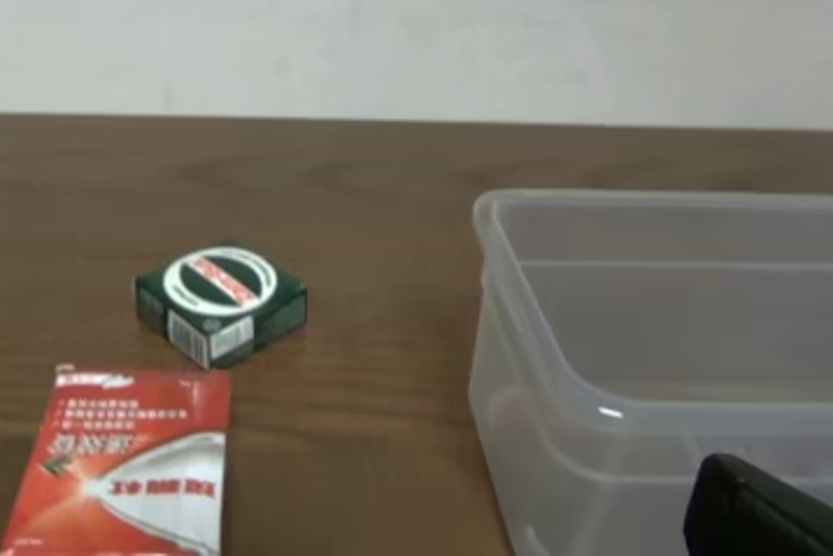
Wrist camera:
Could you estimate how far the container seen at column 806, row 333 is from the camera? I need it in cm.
34.7 centimetres.

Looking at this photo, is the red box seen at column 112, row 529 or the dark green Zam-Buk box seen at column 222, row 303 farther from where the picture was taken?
The dark green Zam-Buk box, it's more distant.

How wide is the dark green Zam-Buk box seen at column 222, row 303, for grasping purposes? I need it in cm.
Around 6.7 centimetres across.

